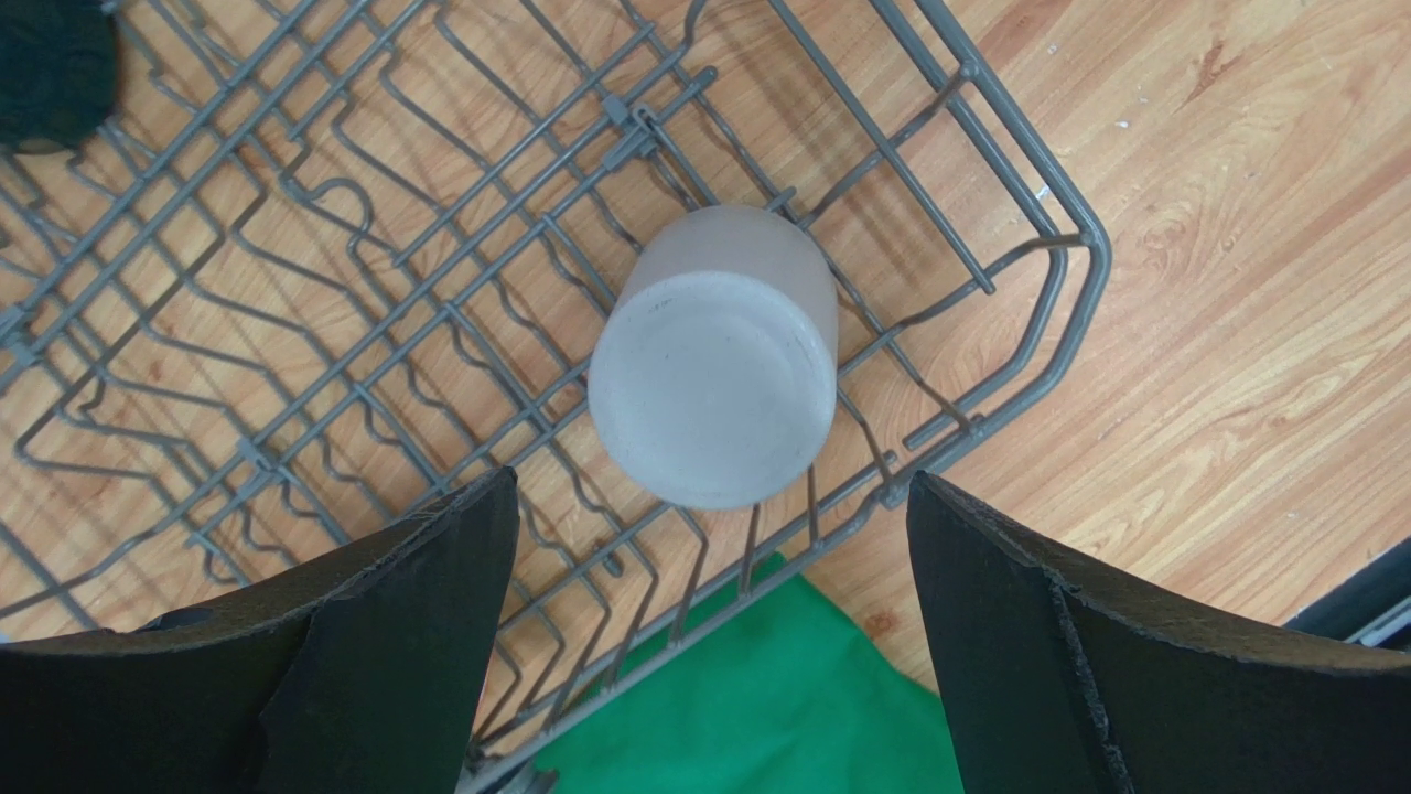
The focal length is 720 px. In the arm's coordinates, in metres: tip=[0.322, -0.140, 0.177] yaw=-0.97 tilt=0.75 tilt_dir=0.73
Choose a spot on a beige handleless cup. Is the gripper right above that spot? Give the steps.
Beige handleless cup: at (712, 365)
Spot straight below the gripper: (730, 456)
Error right in the picture ≈ -0.004 m
Error up in the picture ≈ 0.024 m
Picture right, in the arm's axes = (cos(yaw), sin(yaw)) = (cos(-0.97), sin(-0.97)) = (0.565, -0.825)
Picture up, in the arm's axes = (-sin(yaw), cos(yaw)) = (0.825, 0.565)
Move = error right * picture right + error up * picture up = -0.004 * (0.565, -0.825) + 0.024 * (0.825, 0.565) = (0.018, 0.017) m
Goal = tip + move = (0.322, -0.140) + (0.018, 0.017) = (0.340, -0.123) m
Length of the move = sqrt(0.018^2 + 0.017^2) = 0.025 m
Lined up (within 0.02 m)? 0.025 >= 0.02, so no
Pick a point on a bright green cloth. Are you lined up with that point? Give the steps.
Bright green cloth: at (762, 704)
Spot straight below the gripper: (730, 456)
Error right in the picture ≈ 0.005 m
Error up in the picture ≈ -0.137 m
Picture right, in the arm's axes = (cos(yaw), sin(yaw)) = (cos(-0.97), sin(-0.97)) = (0.565, -0.825)
Picture up, in the arm's axes = (-sin(yaw), cos(yaw)) = (0.825, 0.565)
Move = error right * picture right + error up * picture up = 0.005 * (0.565, -0.825) + (-0.137) * (0.825, 0.565) = (-0.110, -0.082) m
Goal = tip + move = (0.322, -0.140) + (-0.110, -0.082) = (0.212, -0.222) m
Length of the move = sqrt((-0.110)^2 + (-0.082)^2) = 0.137 m
Lined up (within 0.02 m)? 0.137 >= 0.02, so no
